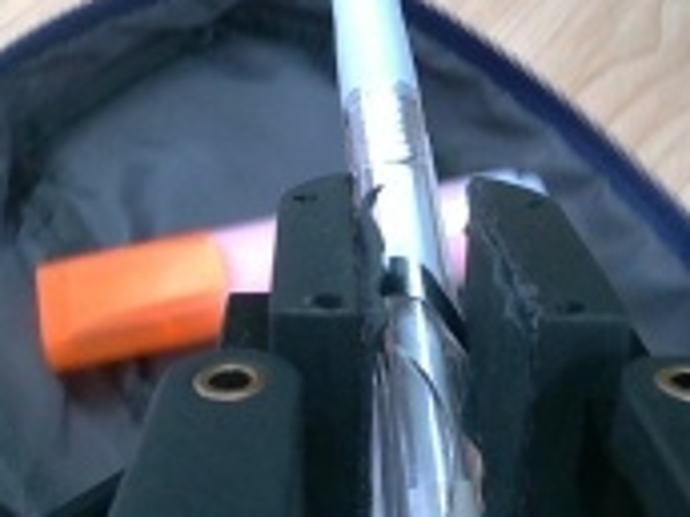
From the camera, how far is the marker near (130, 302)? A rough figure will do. Somewhere near 19 cm.
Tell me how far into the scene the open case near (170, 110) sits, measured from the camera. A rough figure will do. The open case near (170, 110) sits about 24 cm away.
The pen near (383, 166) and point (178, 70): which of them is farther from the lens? Point (178, 70), by depth.
